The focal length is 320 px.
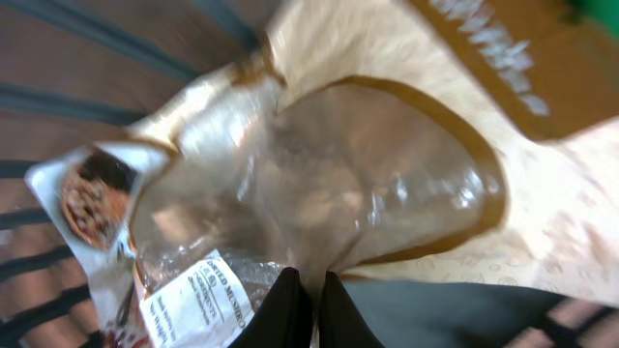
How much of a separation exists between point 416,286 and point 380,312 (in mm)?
28

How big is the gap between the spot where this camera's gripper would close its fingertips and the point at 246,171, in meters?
0.103

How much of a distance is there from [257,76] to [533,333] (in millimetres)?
210

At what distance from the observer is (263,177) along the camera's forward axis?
184mm

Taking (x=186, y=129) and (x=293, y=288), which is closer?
(x=293, y=288)

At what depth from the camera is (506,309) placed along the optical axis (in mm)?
187

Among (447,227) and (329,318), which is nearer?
(329,318)

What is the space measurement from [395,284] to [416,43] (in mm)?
146

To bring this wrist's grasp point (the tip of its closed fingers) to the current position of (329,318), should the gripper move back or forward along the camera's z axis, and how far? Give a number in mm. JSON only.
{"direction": "back", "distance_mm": 29}

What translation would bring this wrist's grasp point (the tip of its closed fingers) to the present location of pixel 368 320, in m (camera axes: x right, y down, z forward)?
(0.038, 0.059, 0.103)

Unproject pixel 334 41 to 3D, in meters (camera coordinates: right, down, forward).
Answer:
(0.013, -0.076, 0.178)

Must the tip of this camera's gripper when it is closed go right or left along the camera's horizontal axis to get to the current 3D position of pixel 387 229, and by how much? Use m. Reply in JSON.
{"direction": "right", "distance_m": 0.045}

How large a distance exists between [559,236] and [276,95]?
173 millimetres

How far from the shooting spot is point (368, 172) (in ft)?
0.593

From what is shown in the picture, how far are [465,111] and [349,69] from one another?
7.1 cm

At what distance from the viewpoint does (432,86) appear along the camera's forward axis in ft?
0.597

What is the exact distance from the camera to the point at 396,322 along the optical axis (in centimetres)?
19.8

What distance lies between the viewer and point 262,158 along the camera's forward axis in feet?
0.607

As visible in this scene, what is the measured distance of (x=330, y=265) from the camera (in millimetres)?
178

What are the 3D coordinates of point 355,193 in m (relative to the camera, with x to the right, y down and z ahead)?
(0.026, 0.011, 0.181)

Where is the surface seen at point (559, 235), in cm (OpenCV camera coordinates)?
(13.2, 3.2, 16.6)

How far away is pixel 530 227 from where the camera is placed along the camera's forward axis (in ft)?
0.563

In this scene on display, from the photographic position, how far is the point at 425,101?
0.599ft

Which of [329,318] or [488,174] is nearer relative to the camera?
[329,318]

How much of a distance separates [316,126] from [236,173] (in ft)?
0.180
